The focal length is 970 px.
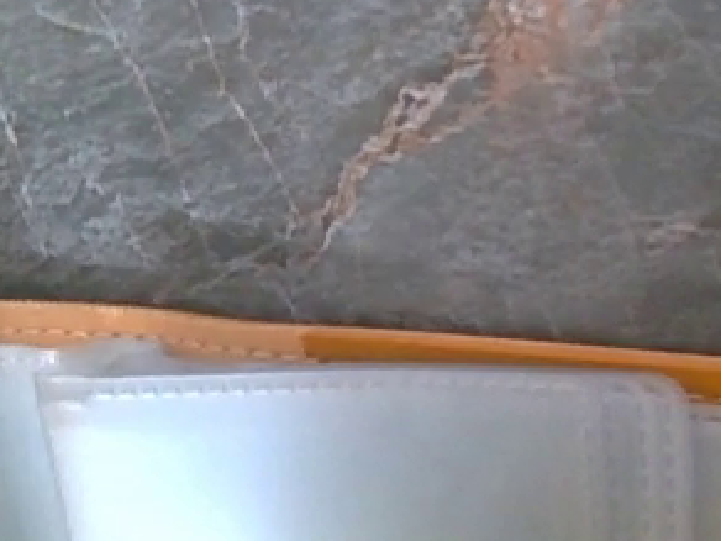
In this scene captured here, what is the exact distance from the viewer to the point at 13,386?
10.9cm

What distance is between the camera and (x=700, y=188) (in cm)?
7.8

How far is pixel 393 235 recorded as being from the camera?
93 mm

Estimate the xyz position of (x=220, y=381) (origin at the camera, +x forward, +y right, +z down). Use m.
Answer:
(0.095, -0.013, 0.011)

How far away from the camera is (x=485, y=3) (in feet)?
0.275

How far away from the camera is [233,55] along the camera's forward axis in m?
0.097

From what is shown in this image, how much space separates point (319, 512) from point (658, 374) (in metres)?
0.035

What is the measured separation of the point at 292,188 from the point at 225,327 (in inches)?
0.65

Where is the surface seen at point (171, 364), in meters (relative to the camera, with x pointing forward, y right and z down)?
(0.101, -0.019, 0.010)

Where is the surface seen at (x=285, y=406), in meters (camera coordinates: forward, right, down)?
(0.092, -0.007, 0.013)

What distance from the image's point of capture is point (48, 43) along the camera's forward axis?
0.108 m

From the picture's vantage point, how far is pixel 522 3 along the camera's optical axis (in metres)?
0.082

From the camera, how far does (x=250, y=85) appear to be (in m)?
0.097

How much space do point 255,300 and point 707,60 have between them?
5.0 cm

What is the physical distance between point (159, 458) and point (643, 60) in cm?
6.0

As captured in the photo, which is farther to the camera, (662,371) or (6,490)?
(6,490)

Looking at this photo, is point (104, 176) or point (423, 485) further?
point (104, 176)

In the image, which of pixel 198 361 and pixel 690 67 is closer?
pixel 690 67

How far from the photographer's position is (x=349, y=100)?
0.092m

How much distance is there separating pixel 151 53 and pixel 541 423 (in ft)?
0.177
